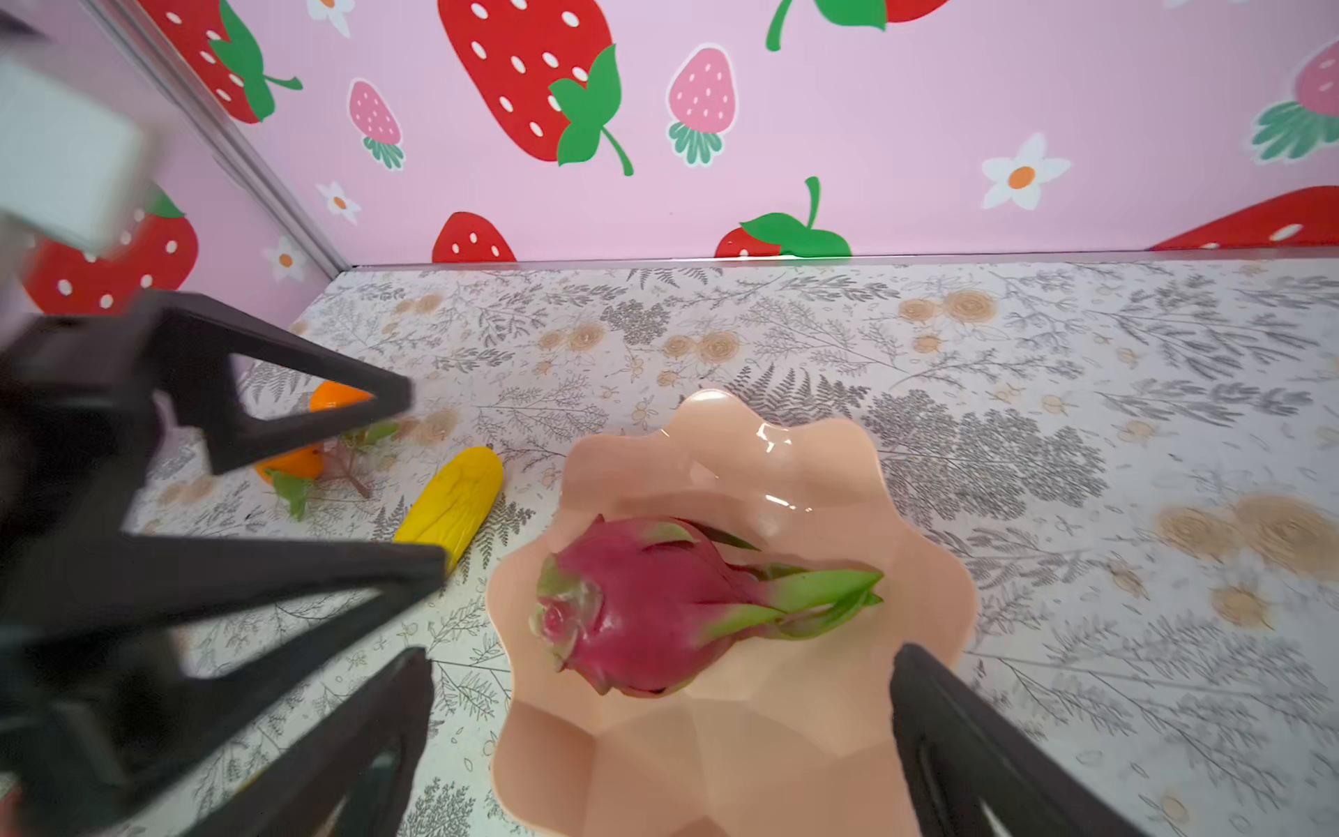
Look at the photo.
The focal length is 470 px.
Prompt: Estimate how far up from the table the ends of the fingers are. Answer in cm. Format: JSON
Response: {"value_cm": 21.1}

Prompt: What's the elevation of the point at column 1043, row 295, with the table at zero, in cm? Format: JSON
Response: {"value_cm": 0.0}

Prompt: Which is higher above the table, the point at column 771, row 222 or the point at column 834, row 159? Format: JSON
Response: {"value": "point at column 834, row 159"}

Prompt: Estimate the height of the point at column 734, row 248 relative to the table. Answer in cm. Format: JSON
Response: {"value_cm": 0.0}

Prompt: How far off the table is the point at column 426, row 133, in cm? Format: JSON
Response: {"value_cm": 15.0}

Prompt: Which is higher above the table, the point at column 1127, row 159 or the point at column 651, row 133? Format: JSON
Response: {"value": "point at column 651, row 133"}

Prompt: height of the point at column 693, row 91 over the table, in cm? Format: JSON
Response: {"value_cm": 15.0}

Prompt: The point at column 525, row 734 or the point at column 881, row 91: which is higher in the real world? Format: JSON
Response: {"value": "point at column 881, row 91"}

